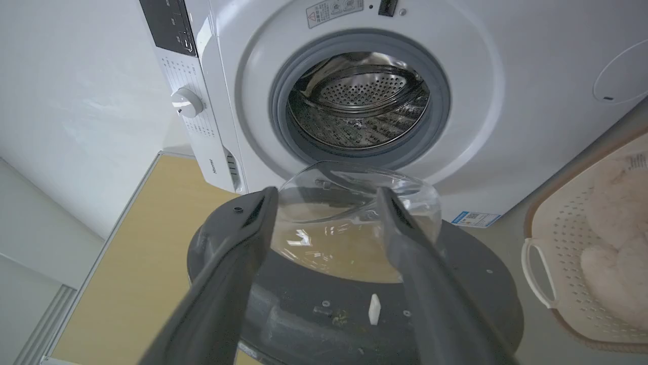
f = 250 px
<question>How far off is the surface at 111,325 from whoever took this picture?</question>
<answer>77.6 centimeters or so.</answer>
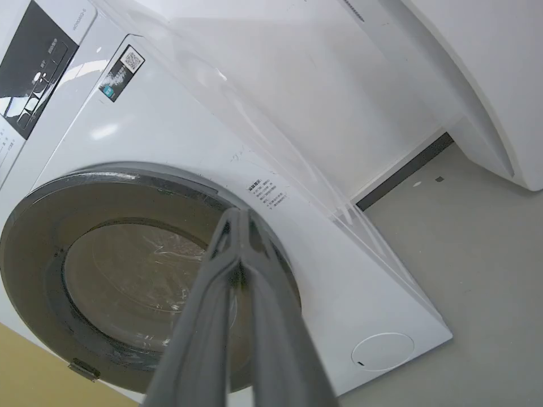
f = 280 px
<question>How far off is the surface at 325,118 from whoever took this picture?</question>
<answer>84.1 centimeters or so.</answer>
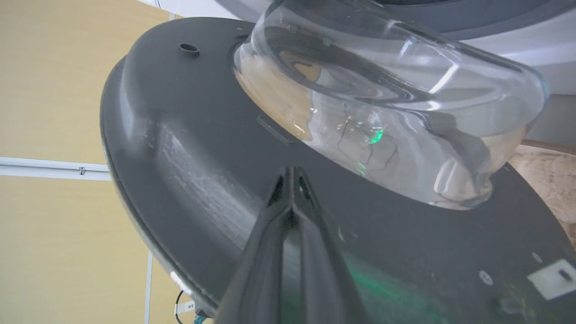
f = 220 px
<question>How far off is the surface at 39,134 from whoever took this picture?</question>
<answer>83.6 centimeters or so.</answer>
